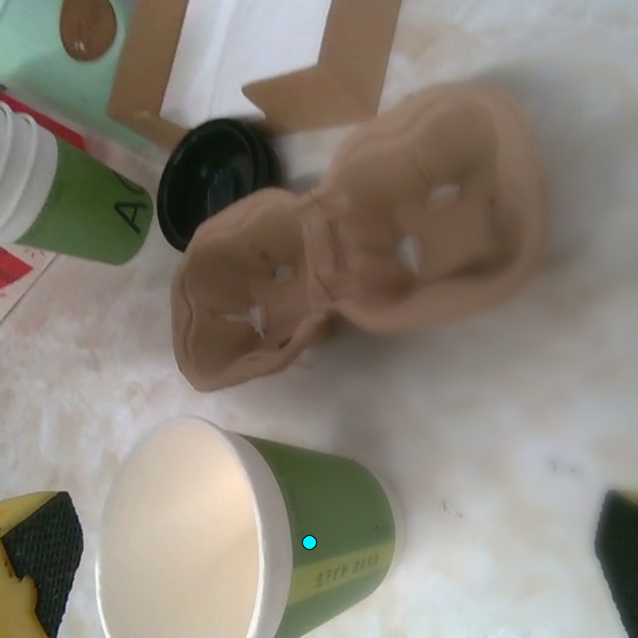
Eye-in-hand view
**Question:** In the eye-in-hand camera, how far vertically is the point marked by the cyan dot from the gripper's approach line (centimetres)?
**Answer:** 7.5 centimetres down

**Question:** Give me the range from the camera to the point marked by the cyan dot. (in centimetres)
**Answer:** 18.1 centimetres

